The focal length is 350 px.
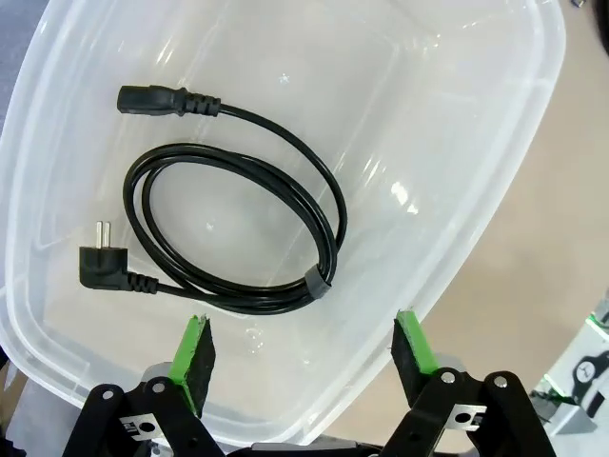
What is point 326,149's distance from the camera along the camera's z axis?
0.23m

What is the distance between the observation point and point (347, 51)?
20.6 centimetres

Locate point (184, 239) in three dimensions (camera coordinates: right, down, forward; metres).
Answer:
(-0.087, 0.003, 0.240)

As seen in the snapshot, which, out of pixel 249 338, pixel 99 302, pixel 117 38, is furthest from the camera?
pixel 249 338

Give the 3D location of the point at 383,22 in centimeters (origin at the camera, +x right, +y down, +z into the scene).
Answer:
(5.4, -14.4, 19.9)

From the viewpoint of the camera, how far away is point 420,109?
0.704 feet

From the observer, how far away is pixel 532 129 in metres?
0.13

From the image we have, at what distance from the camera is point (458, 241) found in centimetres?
14.9

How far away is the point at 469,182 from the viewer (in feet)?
0.48

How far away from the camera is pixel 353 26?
0.20m

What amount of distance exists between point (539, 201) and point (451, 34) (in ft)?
0.59

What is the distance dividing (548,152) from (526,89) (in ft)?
0.57

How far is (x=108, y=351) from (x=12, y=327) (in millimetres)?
72

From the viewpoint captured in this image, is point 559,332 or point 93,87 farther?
point 559,332

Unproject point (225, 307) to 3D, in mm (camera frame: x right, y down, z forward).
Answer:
(-57, 53, 244)

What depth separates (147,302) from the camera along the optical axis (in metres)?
0.25

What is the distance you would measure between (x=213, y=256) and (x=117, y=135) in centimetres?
11.1

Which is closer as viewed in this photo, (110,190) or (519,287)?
(110,190)

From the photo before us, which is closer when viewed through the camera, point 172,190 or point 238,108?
point 238,108

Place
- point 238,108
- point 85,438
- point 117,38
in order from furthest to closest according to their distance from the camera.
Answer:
point 238,108 > point 117,38 > point 85,438

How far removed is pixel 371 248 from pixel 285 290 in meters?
0.07

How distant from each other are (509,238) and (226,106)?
26.7 cm

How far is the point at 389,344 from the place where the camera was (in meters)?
0.16
